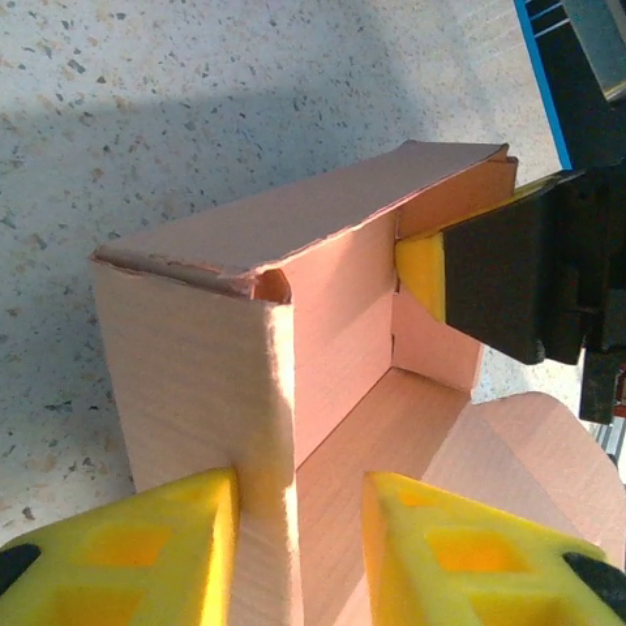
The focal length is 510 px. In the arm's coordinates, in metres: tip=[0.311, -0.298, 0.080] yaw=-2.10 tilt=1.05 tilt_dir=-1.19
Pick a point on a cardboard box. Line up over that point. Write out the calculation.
Cardboard box: pixel (271, 352)
Going straight down, the gripper lands at: (119, 483)
Gap right in the image ≈ -0.021 m, ignoring height (the point only appears right of the landing spot because of the viewpoint)
Gap up in the image ≈ 0.022 m
Image right, in the arm's axes = (cos(yaw), sin(yaw)) = (cos(-2.10), sin(-2.10)) = (-0.505, -0.863)
Image up, in the arm's axes = (-sin(yaw), cos(yaw)) = (0.863, -0.505)
Move = gap right × image right + gap up × image up = -0.021 × (-0.505, -0.863) + 0.022 × (0.863, -0.505) = (0.030, 0.007) m
Goal = tip + move = (0.311, -0.298) + (0.030, 0.007) = (0.341, -0.291) m
Distance to move = √(0.030² + 0.007²) = 0.031 m
Lined up already (within 0.02 m)? 0.031 ≥ 0.02, so no
